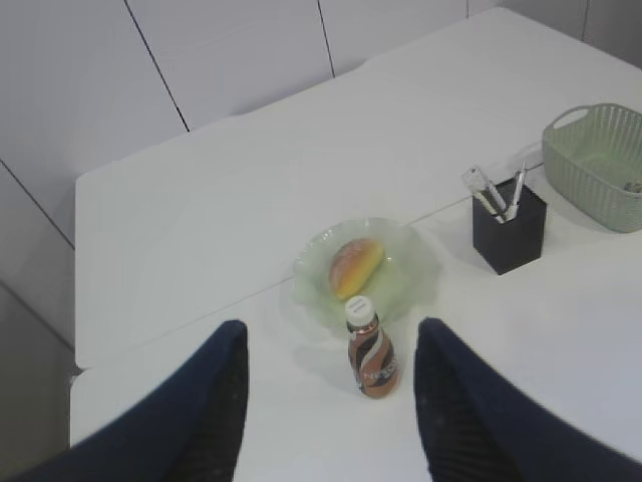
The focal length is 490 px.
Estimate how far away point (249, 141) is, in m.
1.136
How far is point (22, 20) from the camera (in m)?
0.971
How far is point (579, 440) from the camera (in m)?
0.071
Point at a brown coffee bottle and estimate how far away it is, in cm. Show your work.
Pixel: (371, 351)
Endpoints: (348, 353), (389, 340)
Apparent size = √((389 − 348)² + (353 − 340)²) = 43 px
Physical size ≈ 5.2 cm
Distance = focal length × physical size ÷ apparent size = 490 × 5.2 ÷ 43 = 59.3 cm
